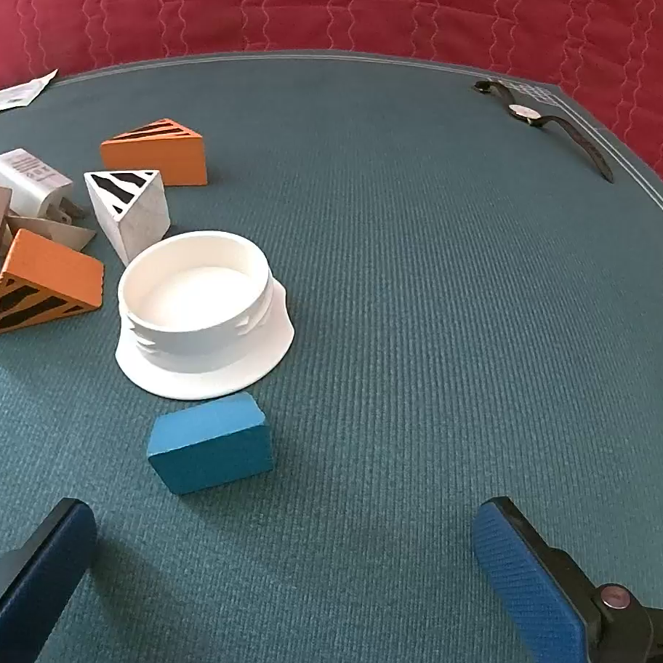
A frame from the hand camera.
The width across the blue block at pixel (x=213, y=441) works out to 23 millimeters.
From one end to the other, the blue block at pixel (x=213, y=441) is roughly 32 millimeters.
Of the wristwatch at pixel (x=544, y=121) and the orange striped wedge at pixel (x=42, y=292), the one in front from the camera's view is the orange striped wedge.
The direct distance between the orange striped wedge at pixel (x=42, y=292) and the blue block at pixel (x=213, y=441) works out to 100 millimeters.
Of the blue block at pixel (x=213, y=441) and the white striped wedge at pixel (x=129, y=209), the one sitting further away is the white striped wedge.
